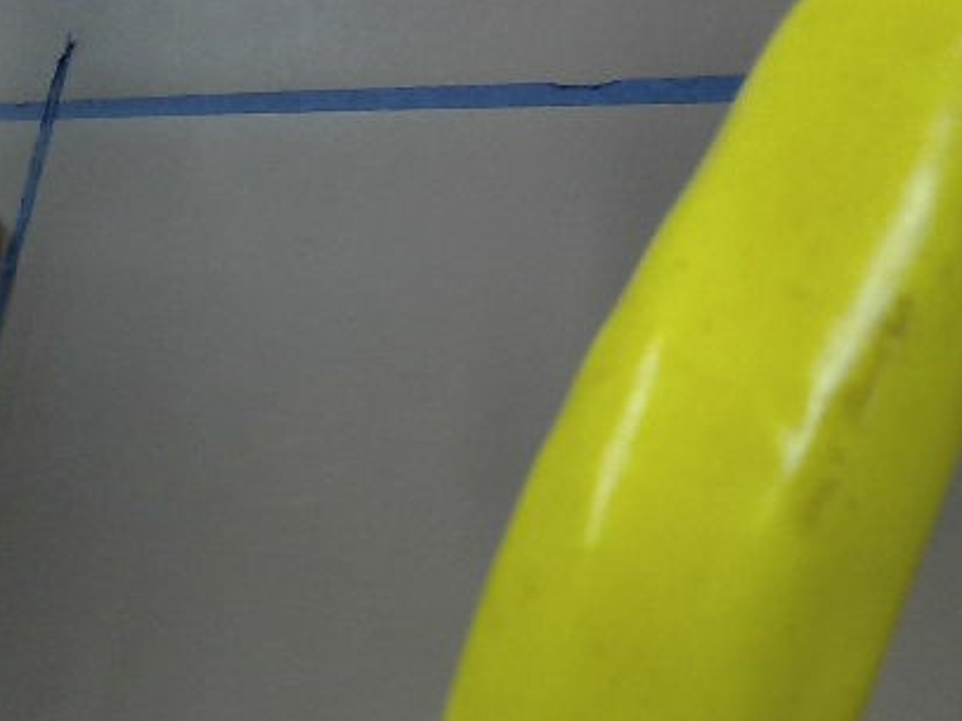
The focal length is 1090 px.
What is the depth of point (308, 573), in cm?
42.8
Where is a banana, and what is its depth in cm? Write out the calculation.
Location: (703, 568)
Edges: (569, 397), (931, 528)
Apparent size = sqrt((931 - 569)^2 + (528 - 397)^2) = 385 px
Real size ≈ 4.0 cm
Distance = focal length * real size / apparent size = 1090 * 4.0 / 385 = 11.3 cm
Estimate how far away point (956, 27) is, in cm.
11.4
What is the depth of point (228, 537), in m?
0.452
